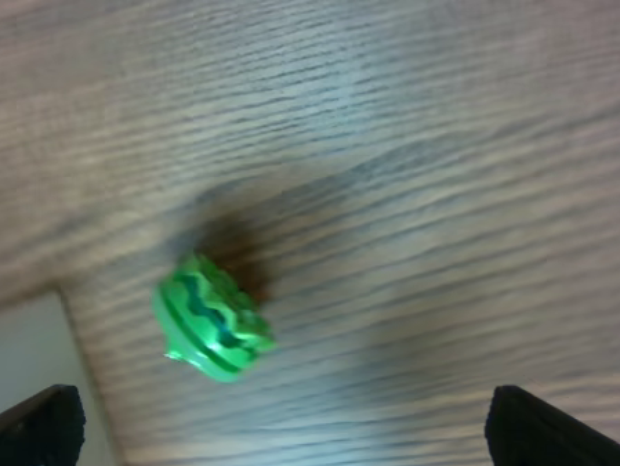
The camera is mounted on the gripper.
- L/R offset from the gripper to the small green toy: Left: 2 cm
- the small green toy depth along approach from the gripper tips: 6 cm
